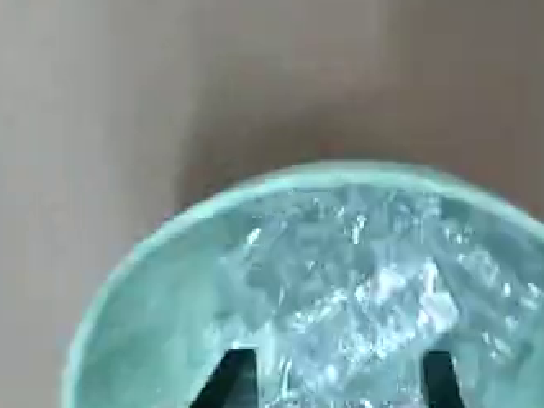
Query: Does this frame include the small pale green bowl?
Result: yes
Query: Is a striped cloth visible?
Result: no
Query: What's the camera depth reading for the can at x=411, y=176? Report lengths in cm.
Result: I don't see any can in this image.
